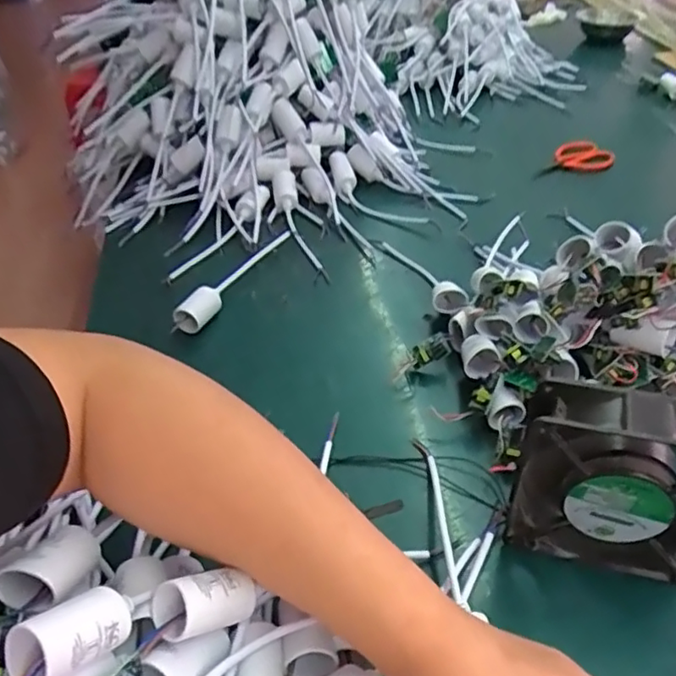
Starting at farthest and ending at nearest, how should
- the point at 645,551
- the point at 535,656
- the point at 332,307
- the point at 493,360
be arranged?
1. the point at 332,307
2. the point at 493,360
3. the point at 645,551
4. the point at 535,656

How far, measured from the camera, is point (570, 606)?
0.363m

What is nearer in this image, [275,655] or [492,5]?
[275,655]

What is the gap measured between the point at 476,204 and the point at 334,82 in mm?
237

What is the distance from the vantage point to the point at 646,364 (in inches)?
18.78

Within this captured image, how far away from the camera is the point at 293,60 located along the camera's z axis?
79.9 cm

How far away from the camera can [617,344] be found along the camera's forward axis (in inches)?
19.34

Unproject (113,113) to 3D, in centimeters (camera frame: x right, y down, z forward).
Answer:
(-28.4, -27.6, 85.1)

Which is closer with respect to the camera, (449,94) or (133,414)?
(133,414)

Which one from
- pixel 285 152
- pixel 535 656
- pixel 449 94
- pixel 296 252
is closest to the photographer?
pixel 535 656

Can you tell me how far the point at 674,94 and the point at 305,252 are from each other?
0.767m

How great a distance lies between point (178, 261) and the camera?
2.432 feet

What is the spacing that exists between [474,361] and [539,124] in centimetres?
69.6

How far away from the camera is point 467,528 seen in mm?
413

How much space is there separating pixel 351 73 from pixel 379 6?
0.451m

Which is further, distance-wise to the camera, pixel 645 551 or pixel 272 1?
pixel 272 1

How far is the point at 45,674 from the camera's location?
0.224 meters

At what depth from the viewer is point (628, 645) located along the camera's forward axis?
34.1 cm

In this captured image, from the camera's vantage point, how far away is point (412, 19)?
1210 millimetres

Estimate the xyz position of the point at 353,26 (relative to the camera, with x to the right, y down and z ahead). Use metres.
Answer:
(0.022, -0.379, 0.846)

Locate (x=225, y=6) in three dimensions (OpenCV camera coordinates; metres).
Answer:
(-0.126, -0.368, 0.780)

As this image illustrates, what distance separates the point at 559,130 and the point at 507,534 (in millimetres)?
855

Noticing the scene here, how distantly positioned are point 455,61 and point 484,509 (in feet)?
2.966
